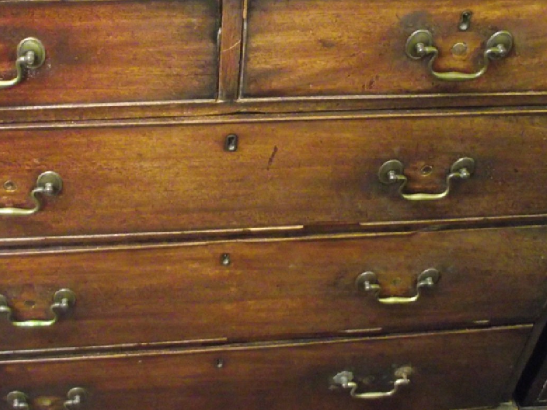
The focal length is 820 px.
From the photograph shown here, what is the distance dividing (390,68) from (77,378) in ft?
2.15

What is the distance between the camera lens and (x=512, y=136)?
3.39ft

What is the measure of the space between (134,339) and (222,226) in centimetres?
24

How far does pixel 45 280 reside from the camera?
42.6 inches

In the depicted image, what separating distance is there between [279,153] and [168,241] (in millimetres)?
197

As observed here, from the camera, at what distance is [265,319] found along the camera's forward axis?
1203 mm

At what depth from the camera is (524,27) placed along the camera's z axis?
0.92 meters

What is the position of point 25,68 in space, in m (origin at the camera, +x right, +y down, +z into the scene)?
(-0.26, -0.14, 0.85)

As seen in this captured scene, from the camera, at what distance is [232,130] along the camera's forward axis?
0.96 m

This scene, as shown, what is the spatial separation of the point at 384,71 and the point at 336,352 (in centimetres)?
51

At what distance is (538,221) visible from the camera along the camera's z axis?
1.15 metres

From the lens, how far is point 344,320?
4.04ft

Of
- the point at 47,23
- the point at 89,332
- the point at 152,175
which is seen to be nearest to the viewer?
the point at 47,23

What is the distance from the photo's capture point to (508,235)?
1.16 meters

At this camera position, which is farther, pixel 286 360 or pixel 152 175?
pixel 286 360

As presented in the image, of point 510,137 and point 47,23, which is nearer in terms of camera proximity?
point 47,23

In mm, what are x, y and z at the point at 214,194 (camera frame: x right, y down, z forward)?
(-73, -14, 1022)

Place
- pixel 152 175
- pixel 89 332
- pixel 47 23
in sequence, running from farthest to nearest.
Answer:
1. pixel 89 332
2. pixel 152 175
3. pixel 47 23

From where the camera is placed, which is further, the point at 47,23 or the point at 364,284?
the point at 364,284

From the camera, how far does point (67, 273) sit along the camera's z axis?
108 cm

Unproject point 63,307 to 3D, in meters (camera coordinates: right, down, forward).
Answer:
(-0.28, 0.14, 1.10)

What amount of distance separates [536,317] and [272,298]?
1.35 feet

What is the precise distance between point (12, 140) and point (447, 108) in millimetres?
508
